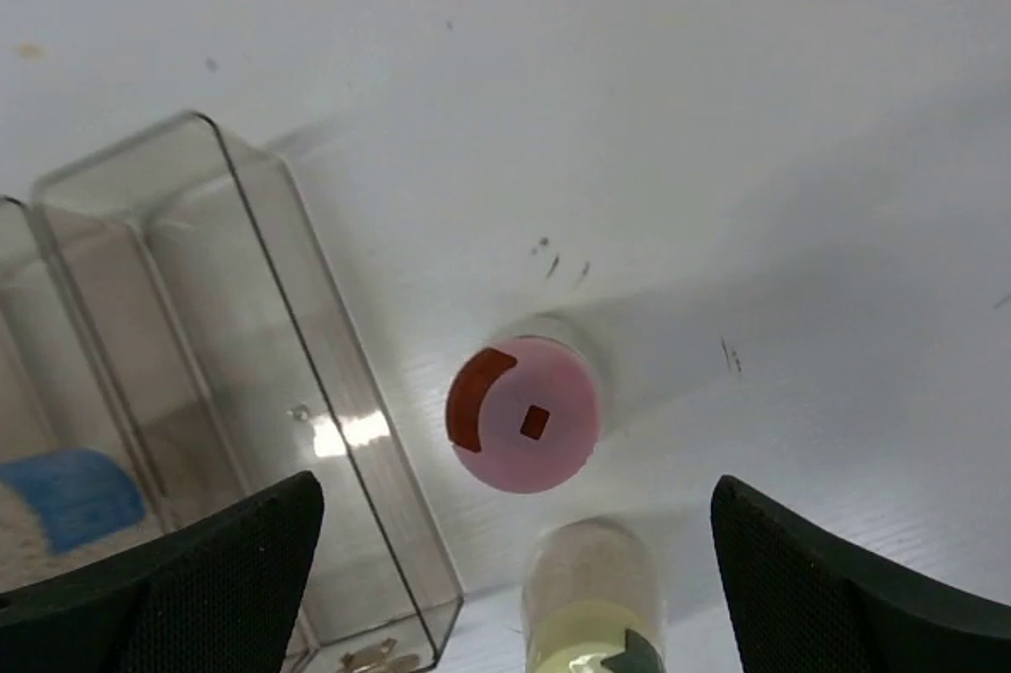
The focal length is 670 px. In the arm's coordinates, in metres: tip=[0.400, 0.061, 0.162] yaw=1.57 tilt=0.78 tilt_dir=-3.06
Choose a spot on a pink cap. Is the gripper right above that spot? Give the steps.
Pink cap: at (522, 408)
Where the gripper would land: (536, 452)
Offset right in the image ≈ -0.004 m
Offset up in the image ≈ 0.013 m
Image right, in the arm's axes = (cos(yaw), sin(yaw)) = (cos(1.57), sin(1.57)) = (0.001, 1.000)
Image up, in the arm's axes = (-sin(yaw), cos(yaw)) = (-1.000, 0.001)
Move = offset right × image right + offset up × image up = -0.004 × (0.001, 1.000) + 0.013 × (-1.000, 0.001) = (-0.013, -0.004) m
New position = tip + move = (0.400, 0.061) + (-0.013, -0.004) = (0.387, 0.057) m
Distance to move = √((-0.013)² + (-0.004)²) = 0.014 m
Lined up (within 0.02 m)? 0.014 < 0.02, so yes
